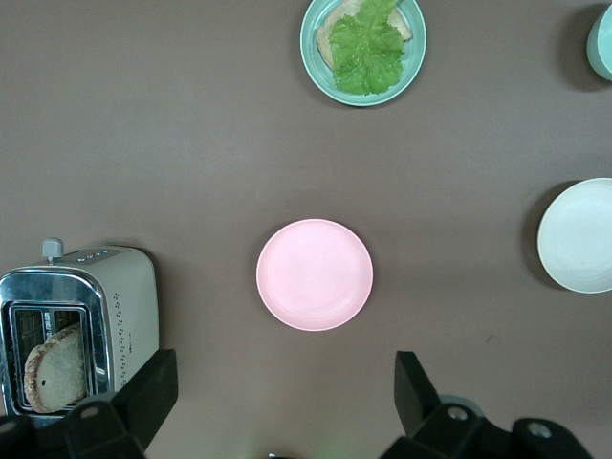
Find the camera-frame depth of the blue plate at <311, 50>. 58.8 centimeters from the camera.
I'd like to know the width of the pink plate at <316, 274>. The pink plate at <316, 274>: about 20.1 centimeters.
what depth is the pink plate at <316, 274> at The depth is 65.8 centimeters.
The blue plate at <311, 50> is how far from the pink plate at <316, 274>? Straight line: 37.3 centimeters.
